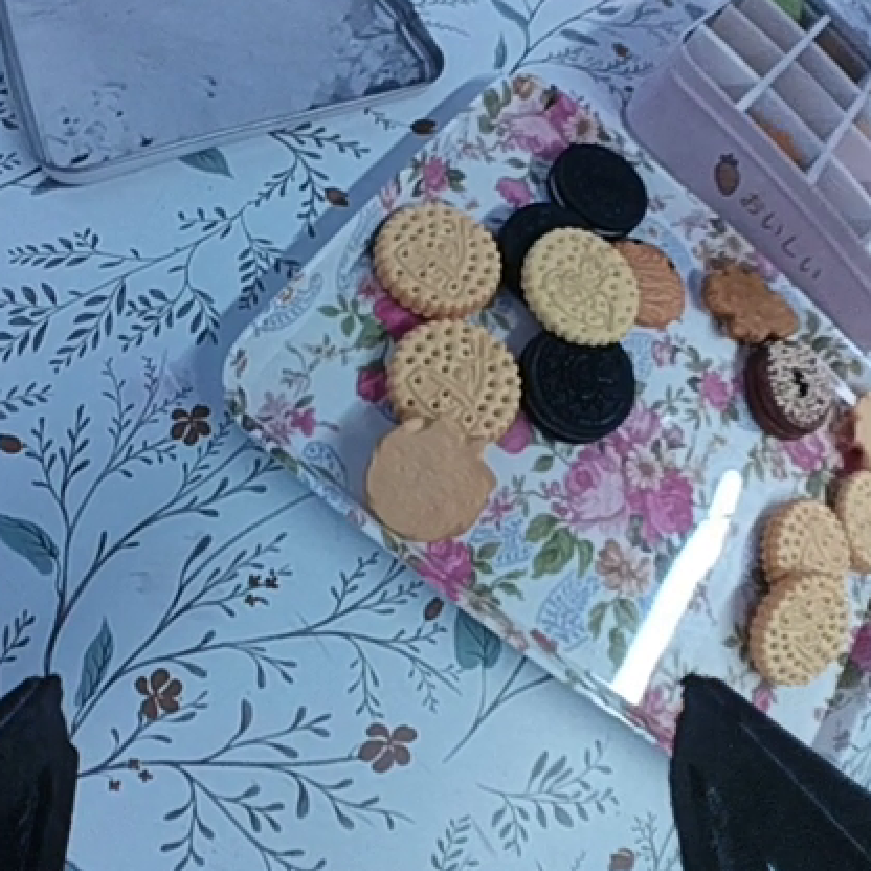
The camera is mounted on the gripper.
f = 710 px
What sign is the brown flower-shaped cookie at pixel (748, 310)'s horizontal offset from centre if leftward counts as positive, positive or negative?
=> negative
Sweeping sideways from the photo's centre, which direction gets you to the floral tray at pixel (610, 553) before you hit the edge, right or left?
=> right
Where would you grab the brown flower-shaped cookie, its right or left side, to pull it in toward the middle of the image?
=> left
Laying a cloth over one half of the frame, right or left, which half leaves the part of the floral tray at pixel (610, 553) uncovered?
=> left
